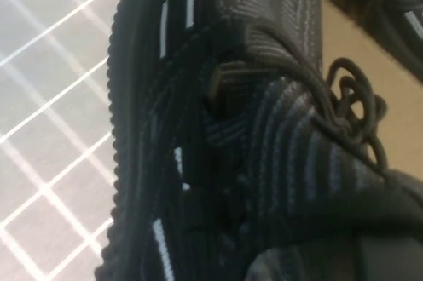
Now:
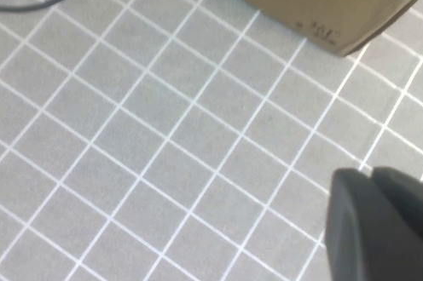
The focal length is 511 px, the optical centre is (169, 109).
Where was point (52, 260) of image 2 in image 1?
out of view
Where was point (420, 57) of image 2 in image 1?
out of view
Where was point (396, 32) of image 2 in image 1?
out of view
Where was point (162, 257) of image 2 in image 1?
out of view
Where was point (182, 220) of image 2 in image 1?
out of view
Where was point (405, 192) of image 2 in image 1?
on the gripper
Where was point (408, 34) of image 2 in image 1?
out of view
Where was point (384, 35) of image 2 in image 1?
out of view
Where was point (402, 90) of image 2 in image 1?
out of view
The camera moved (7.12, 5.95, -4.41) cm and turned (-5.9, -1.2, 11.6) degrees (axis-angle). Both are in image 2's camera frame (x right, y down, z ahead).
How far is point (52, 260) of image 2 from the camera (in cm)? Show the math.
Same point in image 1: out of view, so can't triangulate
Estimated depth ~ 38.0 cm
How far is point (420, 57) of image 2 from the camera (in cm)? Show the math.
Same point in image 1: out of view, so can't triangulate
Estimated depth ~ 46.8 cm
